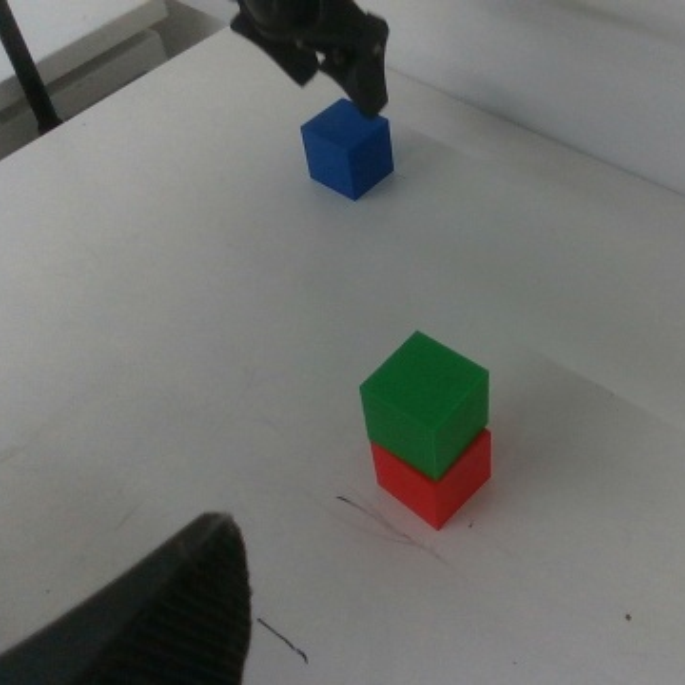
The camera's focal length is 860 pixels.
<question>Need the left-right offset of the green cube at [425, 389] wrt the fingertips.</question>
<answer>left by 2.7 cm</answer>
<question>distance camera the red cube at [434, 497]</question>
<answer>48.6 cm</answer>
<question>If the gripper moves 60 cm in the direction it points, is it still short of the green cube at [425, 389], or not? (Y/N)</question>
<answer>N</answer>
